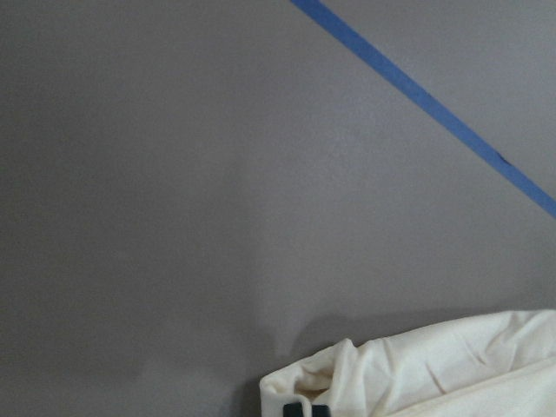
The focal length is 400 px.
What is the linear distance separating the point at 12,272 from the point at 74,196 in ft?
0.11

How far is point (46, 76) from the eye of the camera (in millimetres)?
144

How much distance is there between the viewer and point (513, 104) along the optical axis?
0.24 m

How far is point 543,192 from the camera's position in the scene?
0.825 feet

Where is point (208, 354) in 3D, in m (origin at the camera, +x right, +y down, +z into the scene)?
(-0.028, 0.058, 0.163)

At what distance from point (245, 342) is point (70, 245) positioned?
78 millimetres

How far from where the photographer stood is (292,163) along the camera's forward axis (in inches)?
7.16

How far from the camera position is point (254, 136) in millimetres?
175

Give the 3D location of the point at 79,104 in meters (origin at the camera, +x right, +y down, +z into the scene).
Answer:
(-0.073, -0.039, 0.148)

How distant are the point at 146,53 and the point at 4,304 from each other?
4.12 inches

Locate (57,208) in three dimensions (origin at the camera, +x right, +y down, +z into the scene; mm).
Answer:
(-79, -1, 144)

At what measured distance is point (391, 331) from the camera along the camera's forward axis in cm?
19.9

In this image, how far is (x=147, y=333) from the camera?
15.5 cm

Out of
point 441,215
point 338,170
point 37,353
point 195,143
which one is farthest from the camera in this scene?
point 441,215

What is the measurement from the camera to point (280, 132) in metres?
0.18

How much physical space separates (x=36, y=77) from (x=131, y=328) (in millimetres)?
97

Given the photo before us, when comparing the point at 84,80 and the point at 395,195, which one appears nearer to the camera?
the point at 84,80

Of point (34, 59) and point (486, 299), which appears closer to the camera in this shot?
point (34, 59)

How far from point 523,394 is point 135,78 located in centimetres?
25.4

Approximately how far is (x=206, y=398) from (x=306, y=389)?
4.3 centimetres

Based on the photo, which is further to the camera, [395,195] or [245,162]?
[395,195]

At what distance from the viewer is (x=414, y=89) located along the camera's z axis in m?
0.21

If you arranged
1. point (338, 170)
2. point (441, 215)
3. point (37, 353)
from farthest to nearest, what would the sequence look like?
point (441, 215), point (338, 170), point (37, 353)
